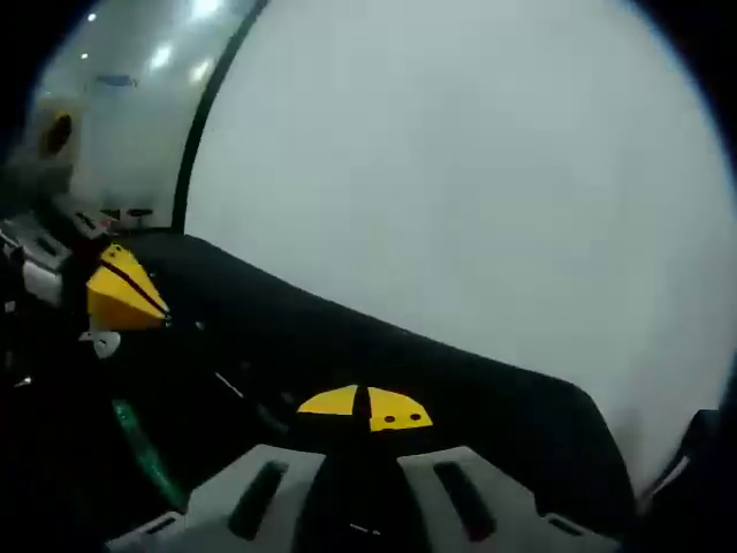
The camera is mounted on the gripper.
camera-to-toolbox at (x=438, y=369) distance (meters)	0.28
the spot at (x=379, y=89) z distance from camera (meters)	0.37
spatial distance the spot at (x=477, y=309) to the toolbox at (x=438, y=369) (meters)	0.13
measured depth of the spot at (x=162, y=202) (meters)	0.66
